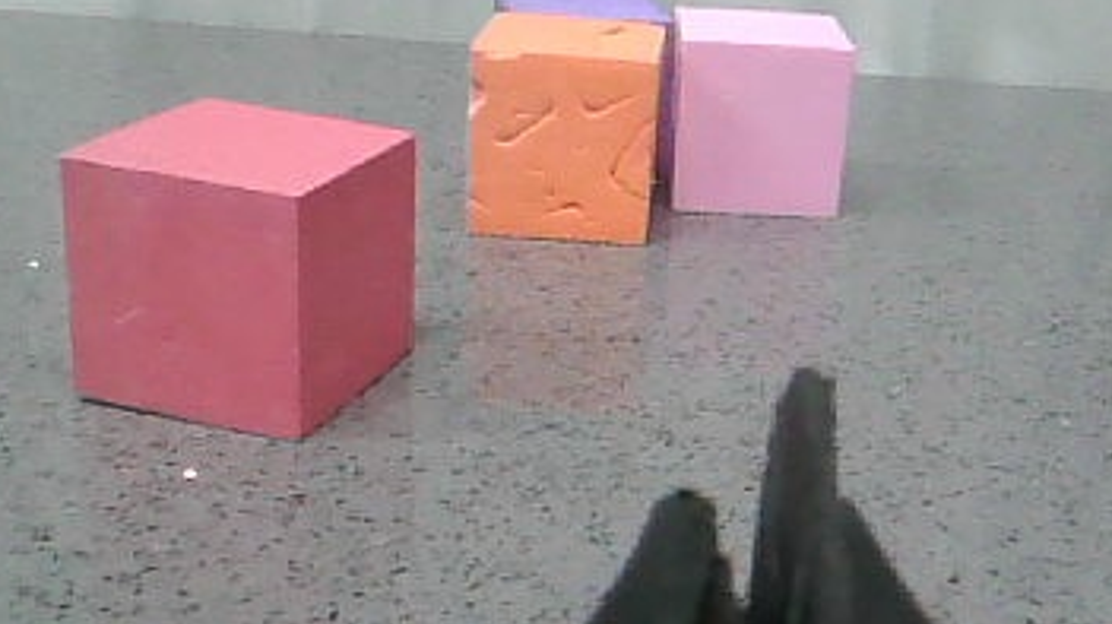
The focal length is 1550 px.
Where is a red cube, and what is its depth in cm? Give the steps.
Location: (239, 235)
Edge pixels: (68, 263), (413, 271)
Apparent size = sqrt((413 - 68)**2 + (271 - 263)**2) = 345 px
Actual size ~ 8.0 cm
Depth = focal length * actual size / apparent size = 1550 * 8.0 / 345 = 35.9 cm
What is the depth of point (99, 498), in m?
0.333
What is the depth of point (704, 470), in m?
0.364
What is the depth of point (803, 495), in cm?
10.8
